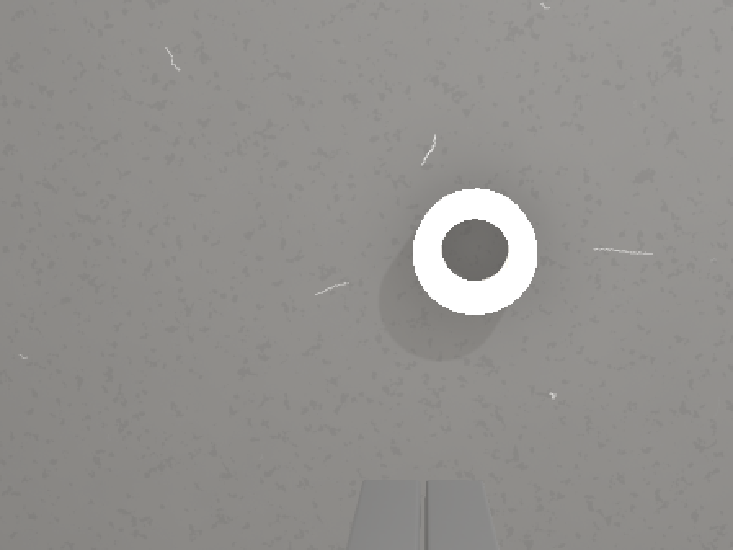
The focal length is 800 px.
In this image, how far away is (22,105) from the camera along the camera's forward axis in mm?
397

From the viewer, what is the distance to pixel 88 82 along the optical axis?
391mm

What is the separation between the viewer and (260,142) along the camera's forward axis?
38.5cm

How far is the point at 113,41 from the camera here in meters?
0.386

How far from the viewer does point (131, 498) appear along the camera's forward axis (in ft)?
1.400

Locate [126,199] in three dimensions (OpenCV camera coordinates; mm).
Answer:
(-116, -36, 398)

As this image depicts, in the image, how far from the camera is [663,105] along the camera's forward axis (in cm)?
35.7

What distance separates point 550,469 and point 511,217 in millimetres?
131

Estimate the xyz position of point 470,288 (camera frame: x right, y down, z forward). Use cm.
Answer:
(4.8, 0.6, 36.5)

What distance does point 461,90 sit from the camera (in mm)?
368

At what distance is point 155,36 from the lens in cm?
38.3

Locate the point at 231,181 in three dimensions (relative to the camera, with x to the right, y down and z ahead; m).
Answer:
(-0.064, -0.045, 0.390)

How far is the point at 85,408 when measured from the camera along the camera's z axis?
0.421 metres
